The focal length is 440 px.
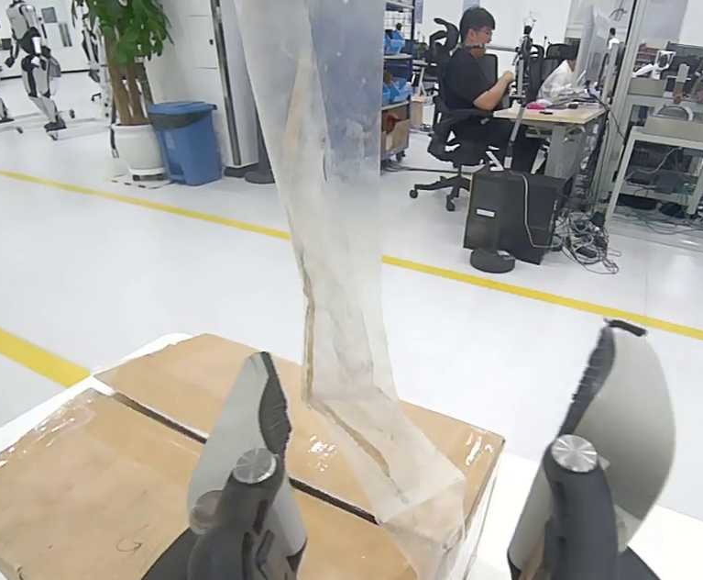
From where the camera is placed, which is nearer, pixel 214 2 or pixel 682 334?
pixel 682 334

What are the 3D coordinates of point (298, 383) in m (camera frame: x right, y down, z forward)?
(-0.046, 0.085, 0.379)

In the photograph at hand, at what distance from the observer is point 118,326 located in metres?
1.918

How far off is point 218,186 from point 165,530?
11.162 ft

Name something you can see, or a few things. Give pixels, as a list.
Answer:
- long clear tape strip (338, 206)

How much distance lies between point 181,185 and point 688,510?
350.2 cm

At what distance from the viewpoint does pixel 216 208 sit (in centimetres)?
307.9

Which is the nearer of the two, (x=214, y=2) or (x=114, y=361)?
(x=114, y=361)

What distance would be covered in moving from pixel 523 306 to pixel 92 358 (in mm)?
1767

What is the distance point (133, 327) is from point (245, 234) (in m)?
0.947

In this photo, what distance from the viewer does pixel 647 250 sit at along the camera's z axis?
2.502 metres

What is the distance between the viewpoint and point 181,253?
2.505 metres

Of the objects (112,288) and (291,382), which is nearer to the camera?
(291,382)

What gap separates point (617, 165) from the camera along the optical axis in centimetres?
301.4

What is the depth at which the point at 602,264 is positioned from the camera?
2347 mm

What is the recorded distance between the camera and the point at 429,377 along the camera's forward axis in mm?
1576

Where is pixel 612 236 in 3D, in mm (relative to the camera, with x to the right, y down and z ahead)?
(1653, -314, 2691)

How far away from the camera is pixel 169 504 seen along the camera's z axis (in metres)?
0.286
